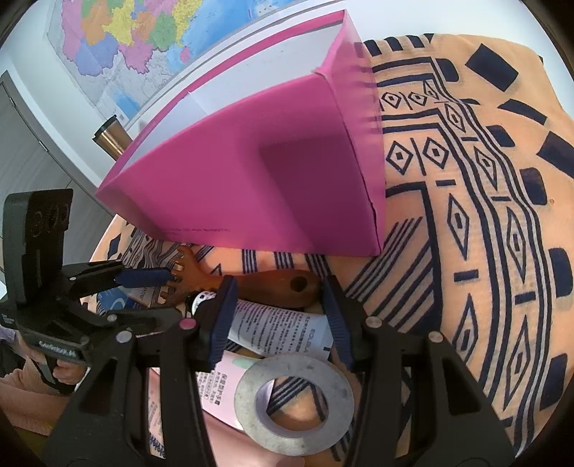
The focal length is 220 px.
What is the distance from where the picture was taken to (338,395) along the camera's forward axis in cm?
7.5

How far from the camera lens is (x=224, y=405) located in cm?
9.2

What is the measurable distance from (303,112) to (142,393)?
4.07 inches

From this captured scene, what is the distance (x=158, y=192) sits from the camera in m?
0.128

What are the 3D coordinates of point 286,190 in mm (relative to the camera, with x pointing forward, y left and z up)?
(91, -3, 14)

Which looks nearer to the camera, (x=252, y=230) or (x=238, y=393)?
(x=238, y=393)

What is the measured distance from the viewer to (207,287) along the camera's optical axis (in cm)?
15.6

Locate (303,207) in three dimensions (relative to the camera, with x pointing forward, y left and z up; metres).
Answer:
(0.097, -0.011, 0.008)

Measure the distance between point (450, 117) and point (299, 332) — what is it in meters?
0.224

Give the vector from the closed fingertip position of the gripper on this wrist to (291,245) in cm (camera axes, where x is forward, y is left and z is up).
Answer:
(1.1, -0.7, 2.4)

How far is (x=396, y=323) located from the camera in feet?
0.302

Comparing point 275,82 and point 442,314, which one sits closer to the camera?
point 442,314

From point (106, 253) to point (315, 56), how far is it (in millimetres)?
509

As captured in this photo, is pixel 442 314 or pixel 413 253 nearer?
pixel 442 314

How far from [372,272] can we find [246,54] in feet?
0.995

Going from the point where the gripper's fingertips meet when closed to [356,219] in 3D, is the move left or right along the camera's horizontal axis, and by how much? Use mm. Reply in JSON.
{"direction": "right", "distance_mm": 33}

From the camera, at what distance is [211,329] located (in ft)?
0.239

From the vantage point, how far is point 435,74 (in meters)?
0.166

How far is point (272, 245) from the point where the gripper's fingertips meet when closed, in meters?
0.032

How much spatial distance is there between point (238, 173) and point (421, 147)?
0.499 feet

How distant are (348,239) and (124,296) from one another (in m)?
0.223

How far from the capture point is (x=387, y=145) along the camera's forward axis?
16.4 cm

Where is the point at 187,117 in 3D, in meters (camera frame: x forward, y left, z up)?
(0.318, 0.153, 0.182)

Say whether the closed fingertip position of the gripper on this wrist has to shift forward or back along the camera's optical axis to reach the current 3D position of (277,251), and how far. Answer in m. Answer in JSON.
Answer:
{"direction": "forward", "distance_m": 0.027}

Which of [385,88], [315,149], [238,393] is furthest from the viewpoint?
[385,88]

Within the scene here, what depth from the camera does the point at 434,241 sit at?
0.104 m

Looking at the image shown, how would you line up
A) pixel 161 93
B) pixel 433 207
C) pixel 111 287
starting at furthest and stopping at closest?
1. pixel 161 93
2. pixel 111 287
3. pixel 433 207
